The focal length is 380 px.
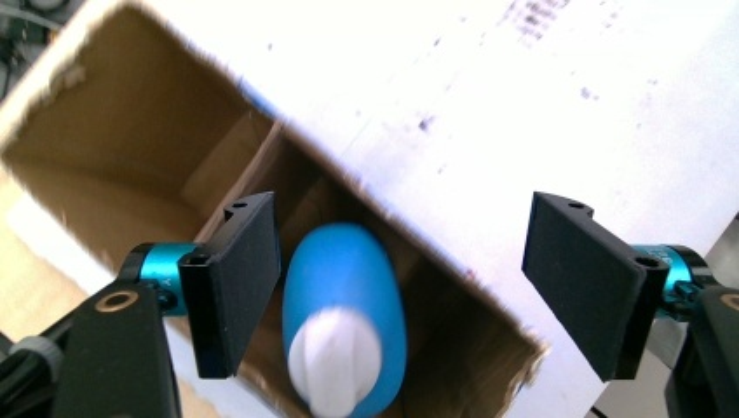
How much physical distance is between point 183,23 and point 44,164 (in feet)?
0.677

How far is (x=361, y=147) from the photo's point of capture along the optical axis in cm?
33.0

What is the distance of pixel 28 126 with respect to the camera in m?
0.179

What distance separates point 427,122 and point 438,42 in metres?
0.073

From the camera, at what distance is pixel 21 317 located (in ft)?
1.164

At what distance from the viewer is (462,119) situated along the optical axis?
0.329 meters

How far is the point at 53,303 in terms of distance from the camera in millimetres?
354

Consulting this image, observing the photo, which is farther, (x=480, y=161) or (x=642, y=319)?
(x=480, y=161)

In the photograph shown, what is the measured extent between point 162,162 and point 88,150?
69 millimetres

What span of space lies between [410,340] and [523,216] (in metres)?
0.142

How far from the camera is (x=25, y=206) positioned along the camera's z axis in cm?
34.4

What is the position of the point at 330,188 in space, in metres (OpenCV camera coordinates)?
(-0.034, -0.017, 0.326)

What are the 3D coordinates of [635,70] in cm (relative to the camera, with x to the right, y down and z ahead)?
(23.1, -12.1, 32.7)

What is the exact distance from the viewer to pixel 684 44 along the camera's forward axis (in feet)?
1.074

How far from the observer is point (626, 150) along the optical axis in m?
0.323

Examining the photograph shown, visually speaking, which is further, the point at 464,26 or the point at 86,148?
the point at 464,26

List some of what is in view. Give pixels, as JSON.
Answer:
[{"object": "bottle", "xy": [347, 302]}]

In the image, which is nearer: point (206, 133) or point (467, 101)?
point (206, 133)
